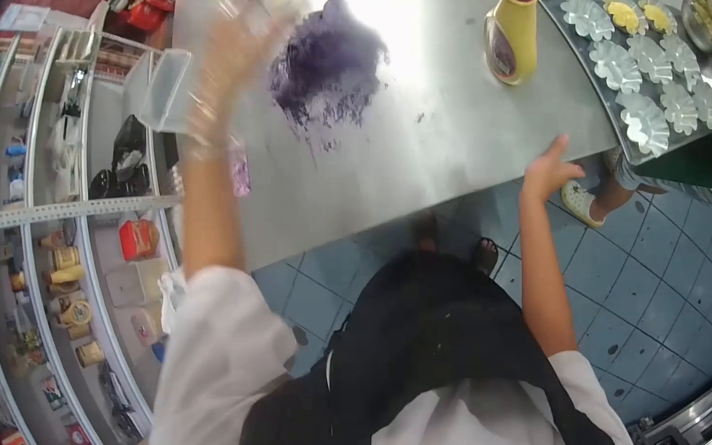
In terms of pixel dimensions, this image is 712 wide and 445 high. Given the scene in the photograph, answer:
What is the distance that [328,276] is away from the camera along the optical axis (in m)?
1.50

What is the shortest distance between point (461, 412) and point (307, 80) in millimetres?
538

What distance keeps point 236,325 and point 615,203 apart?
1.34m

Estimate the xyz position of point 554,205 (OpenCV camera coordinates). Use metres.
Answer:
(0.872, -0.092, 1.112)

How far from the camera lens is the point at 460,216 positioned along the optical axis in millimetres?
1245

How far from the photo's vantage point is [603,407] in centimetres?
17.2

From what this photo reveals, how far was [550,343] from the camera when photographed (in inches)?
11.59

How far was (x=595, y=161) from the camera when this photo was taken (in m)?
1.02

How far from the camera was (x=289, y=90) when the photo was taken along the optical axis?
1.715ft

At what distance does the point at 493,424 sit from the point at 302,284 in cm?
147.7

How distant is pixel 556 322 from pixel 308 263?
1335 mm

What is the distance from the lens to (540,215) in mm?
370

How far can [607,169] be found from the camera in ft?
3.18

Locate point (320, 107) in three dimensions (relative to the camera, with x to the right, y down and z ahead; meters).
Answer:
(-0.069, -0.206, 0.509)

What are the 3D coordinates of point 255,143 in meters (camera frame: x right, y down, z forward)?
(-0.204, -0.159, 0.565)

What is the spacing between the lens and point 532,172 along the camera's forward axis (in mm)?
390
